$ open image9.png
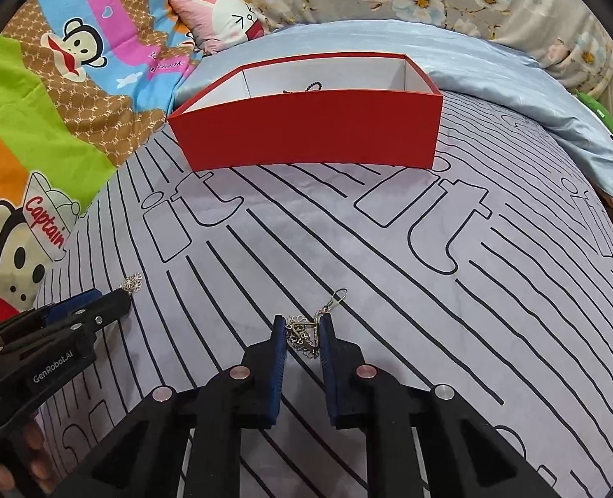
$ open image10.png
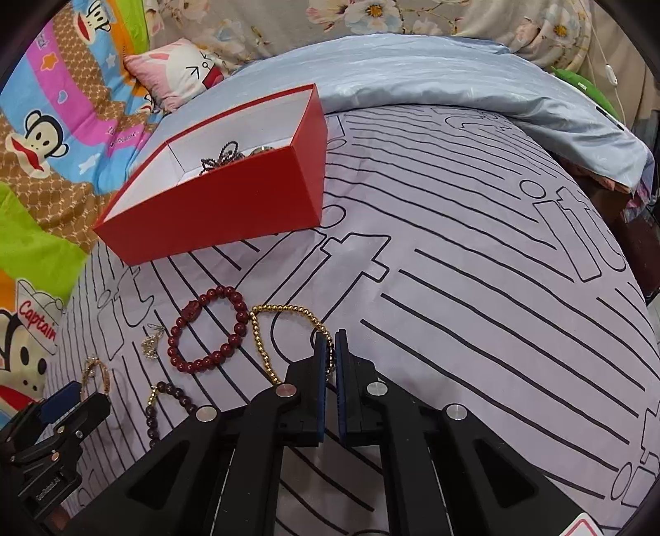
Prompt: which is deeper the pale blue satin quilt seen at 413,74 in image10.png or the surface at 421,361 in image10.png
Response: the pale blue satin quilt seen at 413,74 in image10.png

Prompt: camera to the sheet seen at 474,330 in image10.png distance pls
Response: 11.6 centimeters

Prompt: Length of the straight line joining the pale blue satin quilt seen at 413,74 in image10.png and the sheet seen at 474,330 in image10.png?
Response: 41.1 centimeters

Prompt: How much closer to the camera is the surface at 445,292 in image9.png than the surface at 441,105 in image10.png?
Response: 15.1 centimeters

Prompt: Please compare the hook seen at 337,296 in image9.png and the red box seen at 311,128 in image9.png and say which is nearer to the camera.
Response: the hook

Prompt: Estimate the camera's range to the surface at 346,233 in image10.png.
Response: 17.1 centimeters

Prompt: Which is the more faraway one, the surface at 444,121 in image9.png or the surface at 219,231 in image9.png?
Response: the surface at 444,121 in image9.png

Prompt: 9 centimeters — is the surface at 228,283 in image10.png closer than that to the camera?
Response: nope

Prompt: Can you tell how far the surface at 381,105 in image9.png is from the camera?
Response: 15.2 centimeters

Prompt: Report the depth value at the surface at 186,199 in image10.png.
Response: 15.3 centimeters

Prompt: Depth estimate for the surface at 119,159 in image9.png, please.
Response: 35.7 centimeters

